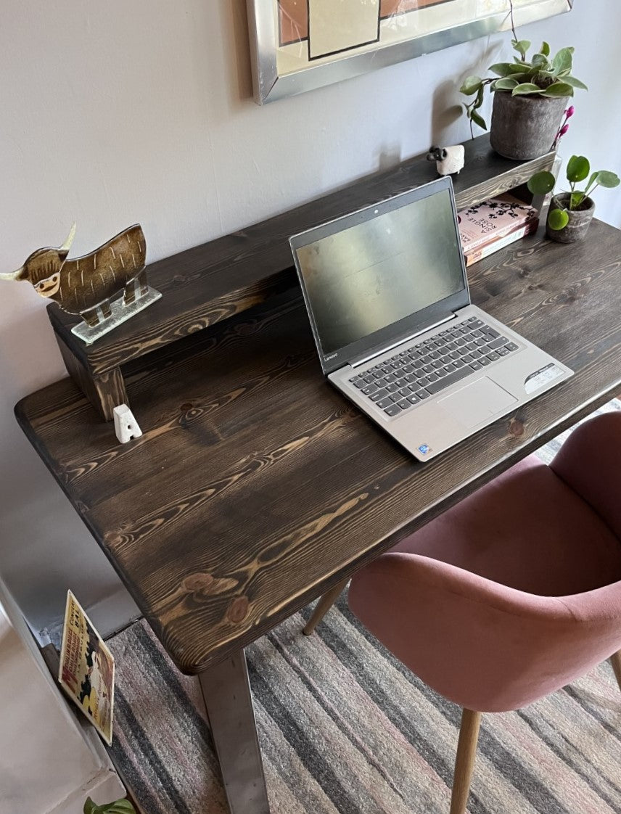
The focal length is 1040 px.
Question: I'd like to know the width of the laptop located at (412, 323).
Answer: 0.27m.

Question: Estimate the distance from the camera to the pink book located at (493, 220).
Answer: 1.94m.

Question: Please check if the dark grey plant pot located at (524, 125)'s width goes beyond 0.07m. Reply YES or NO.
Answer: YES.

